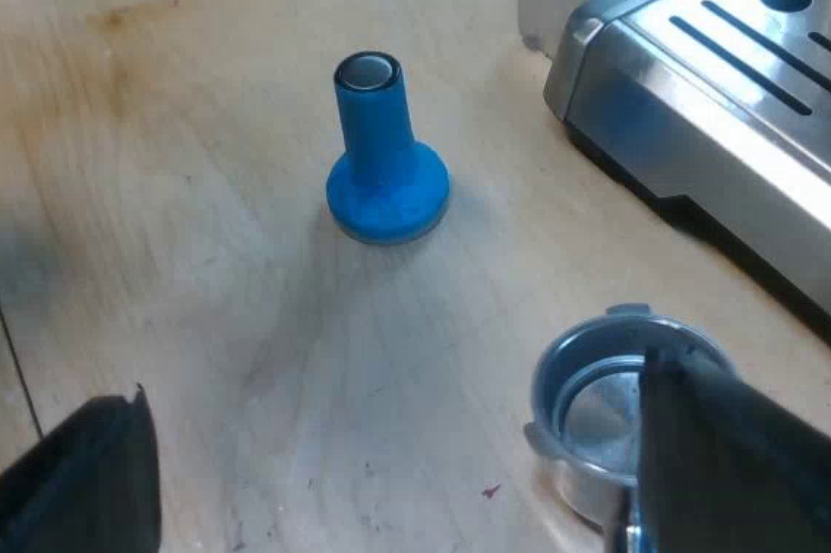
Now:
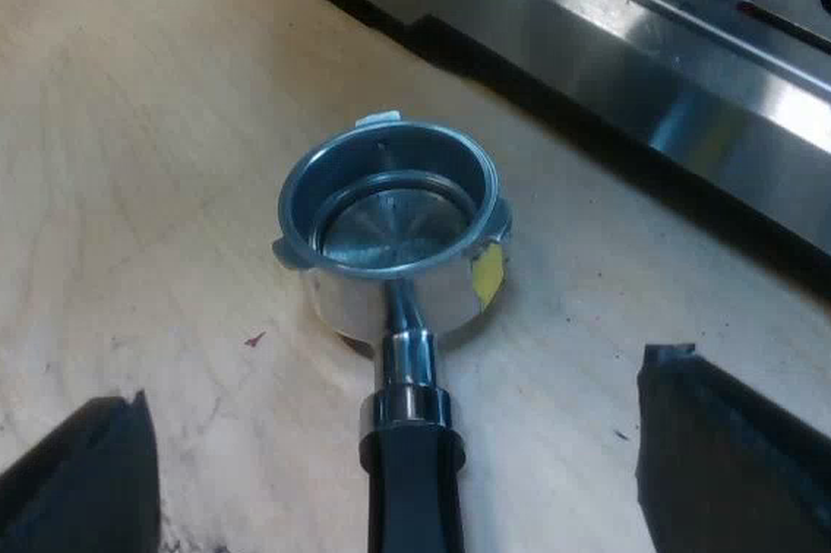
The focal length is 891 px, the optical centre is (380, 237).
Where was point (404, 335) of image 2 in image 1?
[636, 530]
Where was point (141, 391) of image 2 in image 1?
[388, 522]
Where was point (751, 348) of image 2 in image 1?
out of view
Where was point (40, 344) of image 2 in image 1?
[305, 459]
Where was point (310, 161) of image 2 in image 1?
[561, 346]
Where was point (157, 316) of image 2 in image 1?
[405, 451]
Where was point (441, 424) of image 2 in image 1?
out of view
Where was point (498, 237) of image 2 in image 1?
hidden
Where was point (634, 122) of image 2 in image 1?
out of view
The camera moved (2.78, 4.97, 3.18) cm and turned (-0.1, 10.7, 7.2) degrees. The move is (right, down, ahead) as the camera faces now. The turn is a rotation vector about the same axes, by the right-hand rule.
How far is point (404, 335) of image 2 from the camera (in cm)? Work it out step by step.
Match in image 1: (636, 530)
Lens distortion: small
Without the rotation = (636, 530) rotated by (0.1, -10.7, -7.2) degrees = (496, 494)
Shift in y = 494 - 335 = 159 px
Pixels from centre = 494 - 237 = 257 px
Depth = (focal length * move down - pixels from centre * move ahead) / shift = (891 * 4.97 - 257 * 3.18) / 159 = (4428.27 - 817.26) / 159 = 3611.01 / 159 = 22.7 cm
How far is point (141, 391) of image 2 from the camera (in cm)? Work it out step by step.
Match in image 1: (388, 522)
Lens distortion: small
Without the rotation = (388, 522) rotated by (0.1, -10.7, -7.2) degrees = (257, 531)
Shift in y = 531 - 391 = 140 px
Pixels from centre = 531 - 237 = 294 px
Depth = (focal length * move down - pixels from centre * move ahead) / shift = (891 * 4.97 - 294 * 3.18) / 140 = (4428.27 - 934.92) / 140 = 3493.35 / 140 = 25.0 cm
